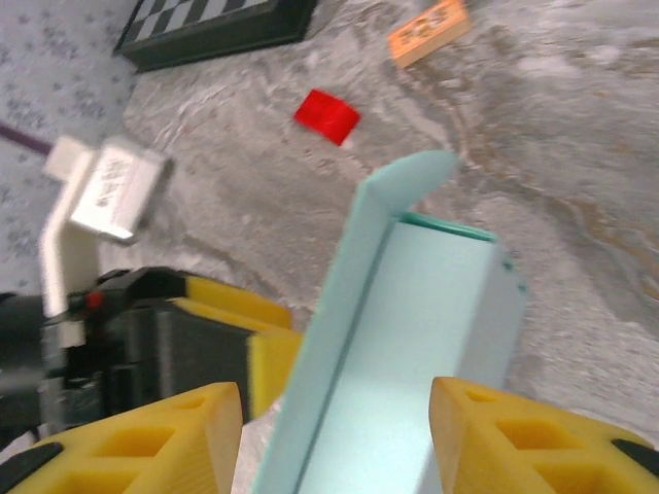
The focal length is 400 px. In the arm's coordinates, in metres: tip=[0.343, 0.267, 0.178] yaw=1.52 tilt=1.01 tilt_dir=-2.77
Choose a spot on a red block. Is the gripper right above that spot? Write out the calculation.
Red block: at (327, 115)
Going straight down, the gripper lands at: (424, 408)
Gap right in the picture ≈ -0.086 m
Gap up in the picture ≈ 0.232 m
Picture right, in the arm's axes = (cos(yaw), sin(yaw)) = (cos(1.52), sin(1.52)) = (0.051, 0.999)
Picture up, in the arm's axes = (-sin(yaw), cos(yaw)) = (-0.999, 0.051)
Move = gap right × picture right + gap up × picture up = -0.086 × (0.051, 0.999) + 0.232 × (-0.999, 0.051) = (-0.236, -0.074) m
New position = tip + move = (0.343, 0.267) + (-0.236, -0.074) = (0.107, 0.193) m
Distance to move = √((-0.236)² + (-0.074)²) = 0.247 m
Lined up (within 0.02 m)? 0.247 ≥ 0.02, so no
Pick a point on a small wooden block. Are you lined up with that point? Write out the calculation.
Small wooden block: at (443, 23)
Going straight down, the gripper lands at: (424, 408)
Gap right in the picture ≈ 0.017 m
Gap up in the picture ≈ 0.271 m
Picture right, in the arm's axes = (cos(yaw), sin(yaw)) = (cos(1.52), sin(1.52)) = (0.051, 0.999)
Picture up, in the arm's axes = (-sin(yaw), cos(yaw)) = (-0.999, 0.051)
Move = gap right × picture right + gap up × picture up = 0.017 × (0.051, 0.999) + 0.271 × (-0.999, 0.051) = (-0.270, 0.031) m
New position = tip + move = (0.343, 0.267) + (-0.270, 0.031) = (0.073, 0.298) m
Distance to move = √((-0.270)² + 0.031²) = 0.272 m
Lined up (within 0.02 m)? 0.272 ≥ 0.02, so no
